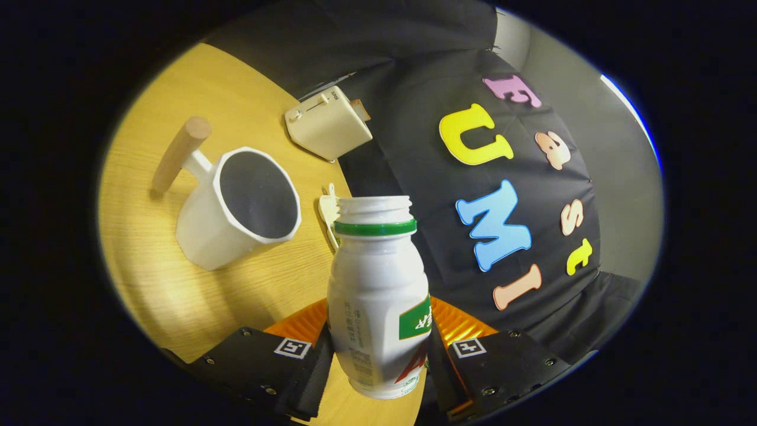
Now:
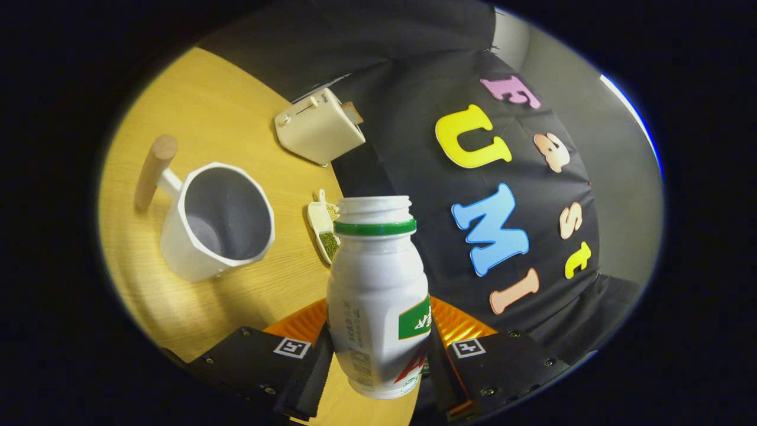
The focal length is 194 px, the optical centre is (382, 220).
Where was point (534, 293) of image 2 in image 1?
[536, 289]
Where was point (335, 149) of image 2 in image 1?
[342, 145]
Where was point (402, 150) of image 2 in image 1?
[407, 147]
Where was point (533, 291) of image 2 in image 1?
[535, 287]
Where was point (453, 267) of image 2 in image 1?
[457, 262]
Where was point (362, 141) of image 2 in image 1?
[369, 137]
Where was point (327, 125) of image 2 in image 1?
[337, 122]
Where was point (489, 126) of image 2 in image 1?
[492, 125]
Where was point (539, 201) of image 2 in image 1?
[541, 198]
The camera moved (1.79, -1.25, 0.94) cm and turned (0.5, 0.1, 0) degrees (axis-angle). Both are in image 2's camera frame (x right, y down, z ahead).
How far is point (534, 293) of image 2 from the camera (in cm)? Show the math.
Same point in image 1: (536, 289)
Lens distortion: too large to triangulate
Estimated depth ≈ 60.3 cm
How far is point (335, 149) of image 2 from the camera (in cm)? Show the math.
Same point in image 1: (342, 145)
Lens distortion: too large to triangulate
Estimated depth ≈ 46.6 cm
